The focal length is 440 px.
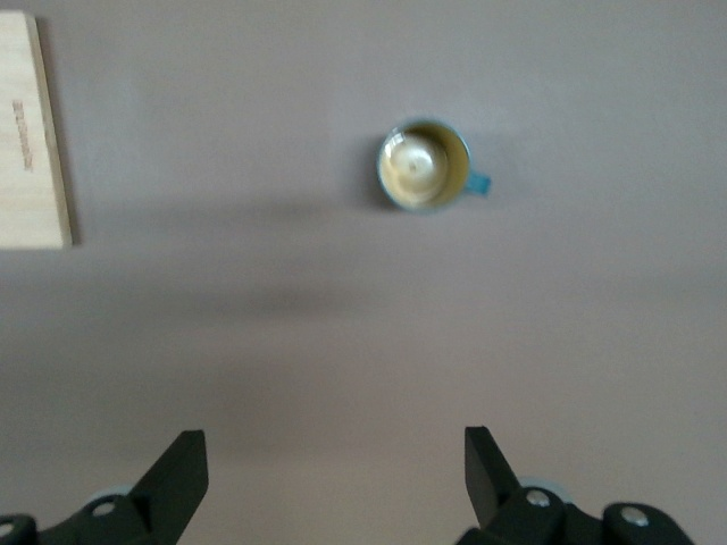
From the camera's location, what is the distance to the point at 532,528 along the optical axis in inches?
3.69

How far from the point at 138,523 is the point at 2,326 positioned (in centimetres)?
58.2

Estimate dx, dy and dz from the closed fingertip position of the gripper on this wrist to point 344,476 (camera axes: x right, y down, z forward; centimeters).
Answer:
(-1.7, 20.3, 40.5)

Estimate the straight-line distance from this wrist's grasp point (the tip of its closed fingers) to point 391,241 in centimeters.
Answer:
34.8

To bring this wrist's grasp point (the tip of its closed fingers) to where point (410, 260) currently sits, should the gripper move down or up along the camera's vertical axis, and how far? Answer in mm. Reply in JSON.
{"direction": "up", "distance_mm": 75}

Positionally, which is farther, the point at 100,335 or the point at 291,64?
the point at 100,335

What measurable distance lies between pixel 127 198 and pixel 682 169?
61.1 cm

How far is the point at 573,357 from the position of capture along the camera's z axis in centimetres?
52.3

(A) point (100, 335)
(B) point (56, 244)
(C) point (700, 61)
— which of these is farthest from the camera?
(A) point (100, 335)

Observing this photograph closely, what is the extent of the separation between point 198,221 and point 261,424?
0.859ft

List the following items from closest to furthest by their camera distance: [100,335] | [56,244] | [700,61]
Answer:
[700,61], [56,244], [100,335]

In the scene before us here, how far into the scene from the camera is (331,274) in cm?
50.6

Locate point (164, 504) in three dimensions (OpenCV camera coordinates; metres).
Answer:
(-0.055, 0.063, 0.118)

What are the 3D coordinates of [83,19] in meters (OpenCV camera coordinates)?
(-0.291, -0.262, 0.449)

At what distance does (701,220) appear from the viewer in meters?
0.48

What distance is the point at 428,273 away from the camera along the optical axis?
19.83 inches

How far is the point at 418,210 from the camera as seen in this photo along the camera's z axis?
471mm

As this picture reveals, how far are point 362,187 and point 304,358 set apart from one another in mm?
214

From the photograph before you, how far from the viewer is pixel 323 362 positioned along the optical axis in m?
0.53

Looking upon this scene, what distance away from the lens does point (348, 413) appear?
547 mm

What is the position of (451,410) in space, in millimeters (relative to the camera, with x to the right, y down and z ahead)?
(106, 169, 543)

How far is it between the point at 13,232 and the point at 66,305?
99mm

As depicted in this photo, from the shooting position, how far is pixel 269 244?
1.640 ft

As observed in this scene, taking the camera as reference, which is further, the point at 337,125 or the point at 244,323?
the point at 244,323

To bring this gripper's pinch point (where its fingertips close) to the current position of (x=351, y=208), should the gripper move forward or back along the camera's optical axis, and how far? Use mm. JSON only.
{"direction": "forward", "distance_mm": 325}

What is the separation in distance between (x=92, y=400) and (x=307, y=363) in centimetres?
28.0

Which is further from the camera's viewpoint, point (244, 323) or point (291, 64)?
point (244, 323)
